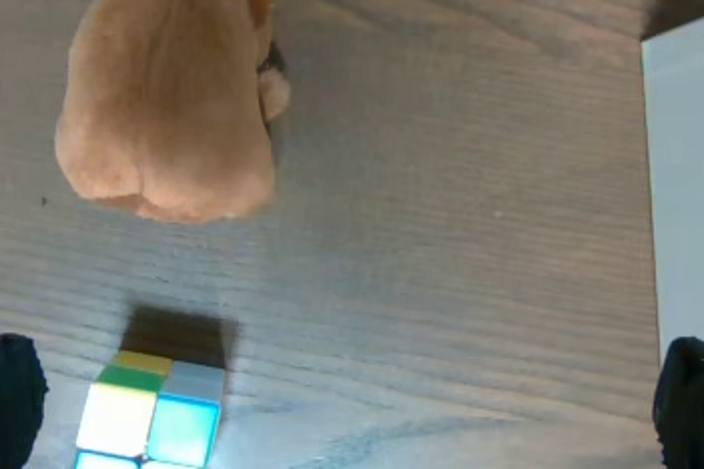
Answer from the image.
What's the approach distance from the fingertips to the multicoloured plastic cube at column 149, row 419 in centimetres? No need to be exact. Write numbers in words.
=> eleven centimetres
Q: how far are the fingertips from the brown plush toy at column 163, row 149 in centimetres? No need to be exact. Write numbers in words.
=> fifteen centimetres
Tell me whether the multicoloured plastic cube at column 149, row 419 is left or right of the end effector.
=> left
